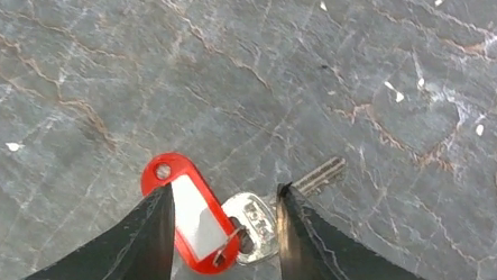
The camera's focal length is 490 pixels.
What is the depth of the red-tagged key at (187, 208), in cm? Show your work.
Physical span ~ 4.9 cm
Edge pixels: (156, 156), (225, 269)
Span in pixels = sqrt((225 - 156)**2 + (269 - 156)**2) = 132 px
Depth = focal length * physical span / span in pixels = 490 * 4.9 / 132 = 18.2 cm
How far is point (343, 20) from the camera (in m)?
0.193
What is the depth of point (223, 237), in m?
0.175
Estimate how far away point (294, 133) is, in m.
0.184
